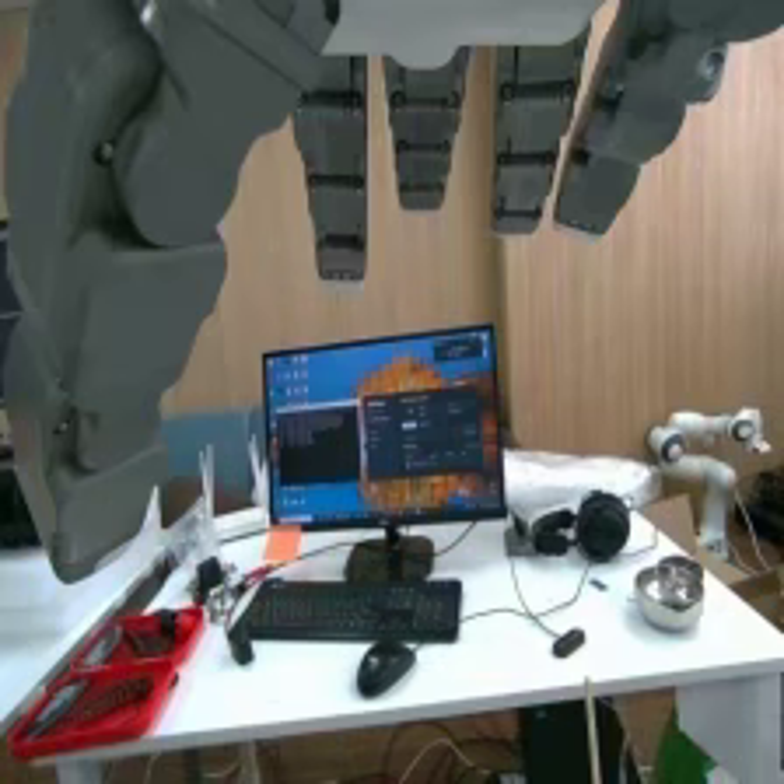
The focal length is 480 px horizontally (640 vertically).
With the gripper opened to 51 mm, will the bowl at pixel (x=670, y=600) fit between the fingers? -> no
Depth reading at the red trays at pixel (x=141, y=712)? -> 748 mm
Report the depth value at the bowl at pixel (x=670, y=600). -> 804 mm
